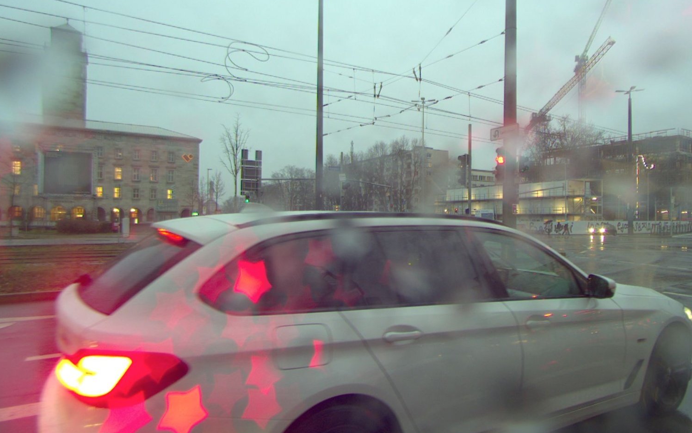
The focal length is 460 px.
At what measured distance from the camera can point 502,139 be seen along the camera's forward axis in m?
14.9

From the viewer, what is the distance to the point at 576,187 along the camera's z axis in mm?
75940

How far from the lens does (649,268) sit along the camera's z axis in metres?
3.66

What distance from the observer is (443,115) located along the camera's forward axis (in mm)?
15459

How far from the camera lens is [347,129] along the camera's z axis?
23419mm

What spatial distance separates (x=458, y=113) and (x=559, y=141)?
333 centimetres

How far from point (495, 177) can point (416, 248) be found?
44.2 feet

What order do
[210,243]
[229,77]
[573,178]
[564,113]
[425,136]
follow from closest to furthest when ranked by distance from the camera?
[210,243] → [229,77] → [564,113] → [425,136] → [573,178]

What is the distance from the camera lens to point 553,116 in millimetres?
14165

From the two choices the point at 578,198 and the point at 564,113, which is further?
the point at 578,198

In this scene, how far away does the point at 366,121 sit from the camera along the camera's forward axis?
77.3ft

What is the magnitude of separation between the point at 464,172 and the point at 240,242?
15.3 metres

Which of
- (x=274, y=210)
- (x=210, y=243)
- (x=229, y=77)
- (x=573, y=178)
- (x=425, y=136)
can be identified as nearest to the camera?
(x=210, y=243)

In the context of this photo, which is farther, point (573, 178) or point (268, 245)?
point (573, 178)

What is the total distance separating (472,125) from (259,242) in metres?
14.3

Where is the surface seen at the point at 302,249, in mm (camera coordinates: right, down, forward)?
(-220, 160, 2288)

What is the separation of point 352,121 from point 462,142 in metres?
9.09

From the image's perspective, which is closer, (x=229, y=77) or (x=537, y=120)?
(x=229, y=77)

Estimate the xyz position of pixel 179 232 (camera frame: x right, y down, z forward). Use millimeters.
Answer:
(-745, 69, 2049)

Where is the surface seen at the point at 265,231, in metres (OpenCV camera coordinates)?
(-0.38, 0.07, 2.18)

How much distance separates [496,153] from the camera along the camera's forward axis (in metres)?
15.1

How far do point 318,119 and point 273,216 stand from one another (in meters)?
24.0

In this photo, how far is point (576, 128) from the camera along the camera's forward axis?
46.1 ft
